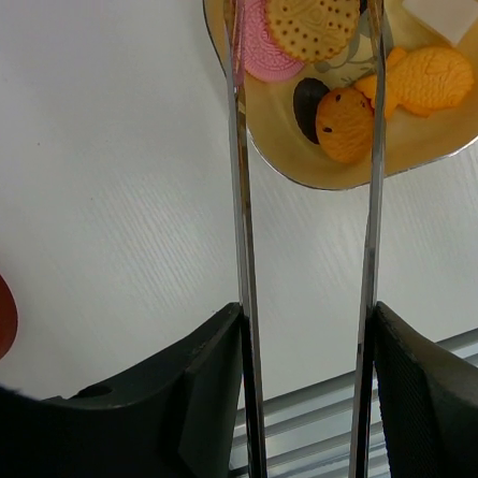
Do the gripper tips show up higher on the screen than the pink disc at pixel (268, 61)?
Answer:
no
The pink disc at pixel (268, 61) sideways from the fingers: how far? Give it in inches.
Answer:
left 0.8 inches
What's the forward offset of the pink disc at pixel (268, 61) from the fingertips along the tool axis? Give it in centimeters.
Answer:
14.4 centimeters
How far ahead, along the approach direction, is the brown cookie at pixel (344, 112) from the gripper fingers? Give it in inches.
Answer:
5.0 inches
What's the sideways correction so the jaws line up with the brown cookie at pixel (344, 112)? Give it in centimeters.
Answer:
right 2.0 centimeters
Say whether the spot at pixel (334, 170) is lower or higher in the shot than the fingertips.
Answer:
higher
